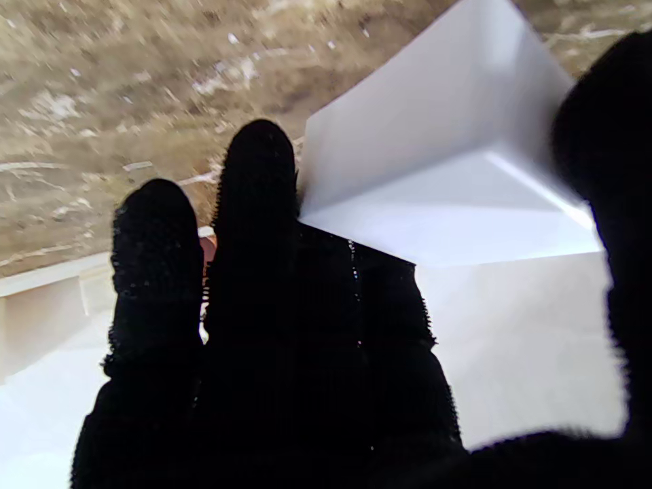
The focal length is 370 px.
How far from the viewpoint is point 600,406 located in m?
0.591

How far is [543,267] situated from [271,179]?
0.679 meters

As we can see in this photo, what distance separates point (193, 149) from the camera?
323 mm

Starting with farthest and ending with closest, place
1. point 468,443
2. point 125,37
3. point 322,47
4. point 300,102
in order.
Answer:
1. point 468,443
2. point 300,102
3. point 322,47
4. point 125,37

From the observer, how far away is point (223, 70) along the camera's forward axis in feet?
0.783

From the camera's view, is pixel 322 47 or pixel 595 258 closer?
pixel 322 47

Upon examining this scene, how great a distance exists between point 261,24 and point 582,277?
2.193 ft

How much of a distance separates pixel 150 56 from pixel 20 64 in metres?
0.065

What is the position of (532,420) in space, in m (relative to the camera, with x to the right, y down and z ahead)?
(0.332, 0.282, 0.592)

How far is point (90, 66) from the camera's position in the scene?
20.8cm

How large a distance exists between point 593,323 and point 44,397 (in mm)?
918

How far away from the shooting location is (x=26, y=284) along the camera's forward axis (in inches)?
23.31

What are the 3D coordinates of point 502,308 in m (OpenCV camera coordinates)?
(0.302, 0.109, 0.631)

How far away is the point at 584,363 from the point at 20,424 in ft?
3.041

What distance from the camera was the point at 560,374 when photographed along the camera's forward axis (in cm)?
60.5

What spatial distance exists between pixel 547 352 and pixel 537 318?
2.18 inches

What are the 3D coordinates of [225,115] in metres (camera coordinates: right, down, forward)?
(-0.078, -0.101, 0.288)

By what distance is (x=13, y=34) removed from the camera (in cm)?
17.8

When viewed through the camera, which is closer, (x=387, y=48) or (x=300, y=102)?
(x=387, y=48)

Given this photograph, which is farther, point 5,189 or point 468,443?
point 468,443

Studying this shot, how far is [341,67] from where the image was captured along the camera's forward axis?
0.266 metres

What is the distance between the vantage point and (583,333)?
2.024 ft

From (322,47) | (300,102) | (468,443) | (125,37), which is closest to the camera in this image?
(125,37)
